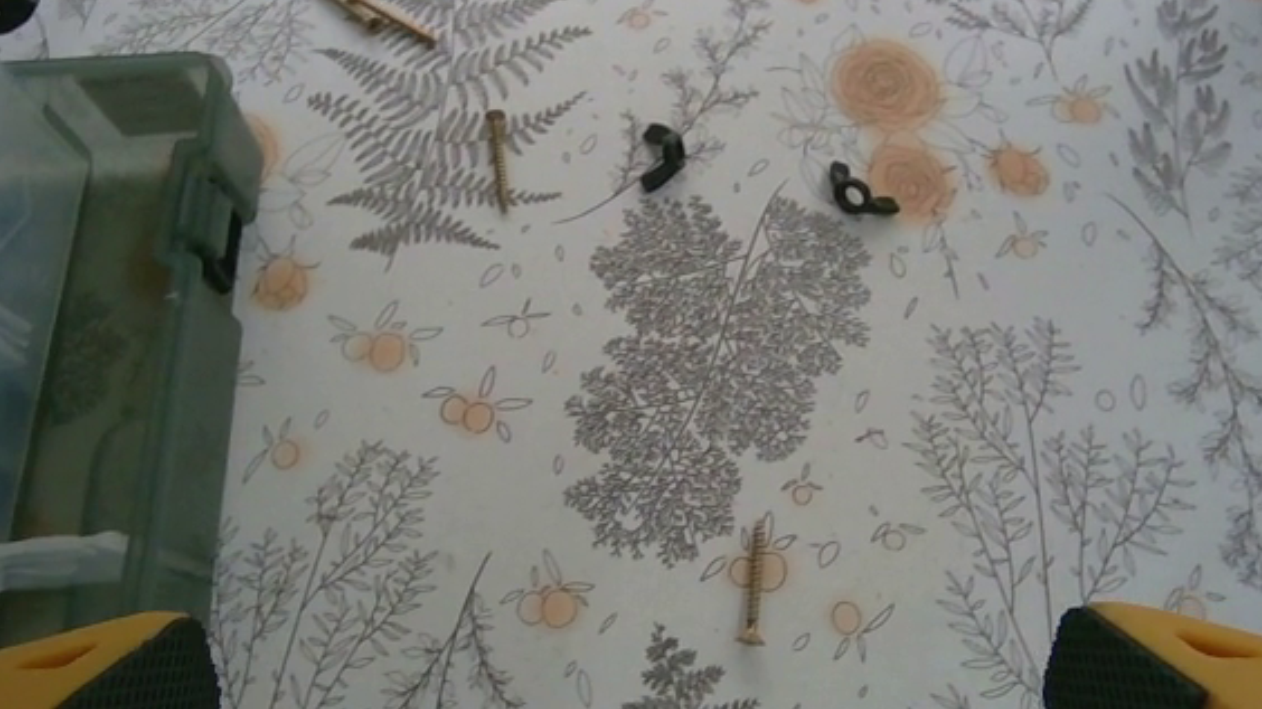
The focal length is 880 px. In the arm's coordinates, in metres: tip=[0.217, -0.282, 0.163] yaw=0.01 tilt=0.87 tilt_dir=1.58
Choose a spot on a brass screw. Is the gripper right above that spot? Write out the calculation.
Brass screw: pixel (748, 636)
Where the gripper would land: (640, 698)
Gap right in the picture: about 0.029 m
Gap up in the picture: about 0.016 m
Picture right, in the arm's axes = (cos(yaw), sin(yaw)) = (cos(0.01), sin(0.01)) = (1.000, 0.010)
Picture up, in the arm's axes = (-sin(yaw), cos(yaw)) = (-0.010, 1.000)
Move = gap right * picture right + gap up * picture up = 0.029 * (1.000, 0.010) + 0.016 * (-0.010, 1.000) = (0.029, 0.016) m
Goal = tip + move = (0.217, -0.282) + (0.029, 0.016) = (0.246, -0.266) m
Distance to move = sqrt(0.029^2 + 0.016^2) = 0.033 m
Lined up (within 0.02 m)? 0.033 >= 0.02, so no
